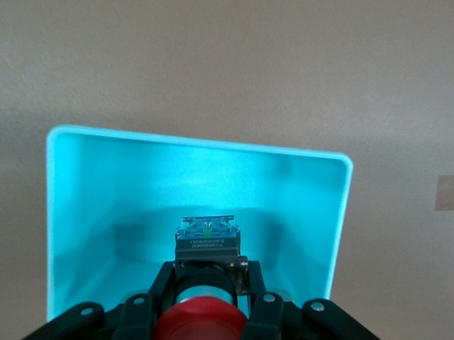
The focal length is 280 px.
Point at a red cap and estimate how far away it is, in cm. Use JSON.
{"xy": [200, 323], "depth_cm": 9.8}
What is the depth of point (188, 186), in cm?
20.0
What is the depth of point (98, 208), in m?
0.176
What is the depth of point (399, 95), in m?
0.202
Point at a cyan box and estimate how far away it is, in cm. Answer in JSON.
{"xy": [71, 212], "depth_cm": 14.3}
